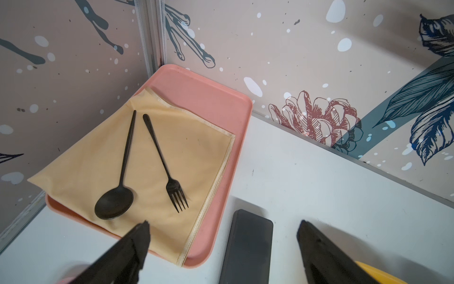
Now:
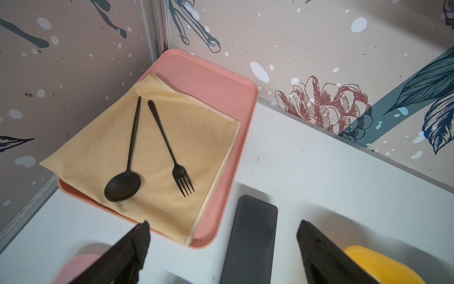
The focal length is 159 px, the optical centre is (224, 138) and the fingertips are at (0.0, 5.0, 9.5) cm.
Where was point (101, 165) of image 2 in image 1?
[92, 181]
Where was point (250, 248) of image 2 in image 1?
[245, 266]
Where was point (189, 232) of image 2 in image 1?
[182, 250]
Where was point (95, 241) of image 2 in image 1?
[83, 262]
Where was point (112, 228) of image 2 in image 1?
[101, 248]
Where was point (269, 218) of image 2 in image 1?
[264, 233]
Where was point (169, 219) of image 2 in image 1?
[161, 236]
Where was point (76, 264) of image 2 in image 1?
out of view
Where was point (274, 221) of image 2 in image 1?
[270, 236]
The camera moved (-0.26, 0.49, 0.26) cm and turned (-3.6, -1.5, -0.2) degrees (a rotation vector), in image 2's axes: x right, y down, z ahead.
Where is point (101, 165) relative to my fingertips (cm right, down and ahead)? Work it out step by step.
Match in image 1: (92, 181)
Lens distortion: small
With the camera's turn undone = (92, 181) rotated by (3.6, 1.5, 0.2) degrees = (101, 169)
Disparity in y = 169 - 165 = 4 px, too small to triangulate
Depth ≈ 26.6 cm
Right of the camera ≈ -20.5 cm
Down from the camera ≈ 4.2 cm
Offset = (right, down, depth) - fingertips = (-20.5, 4.2, 26.6) - (0.0, 5.0, 9.5) = (-20.5, -0.8, 17.1) cm
If I closed now, would that point be between the fingertips? no
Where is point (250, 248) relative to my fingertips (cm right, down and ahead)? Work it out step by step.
Match in image 1: (245, 266)
Lens distortion: small
With the camera's turn undone = (245, 266) rotated by (3.6, 1.5, 0.2) degrees = (248, 251)
Disparity in y = 251 - 248 = 3 px, too small to triangulate
Depth ≈ 24.8 cm
Right of the camera ≈ 4.0 cm
Down from the camera ≈ 16.0 cm
Offset = (right, down, depth) - fingertips = (4.0, 16.0, 24.8) - (0.0, 5.0, 9.5) = (4.0, 11.0, 15.3) cm
If I closed now, would that point be between the fingertips? no
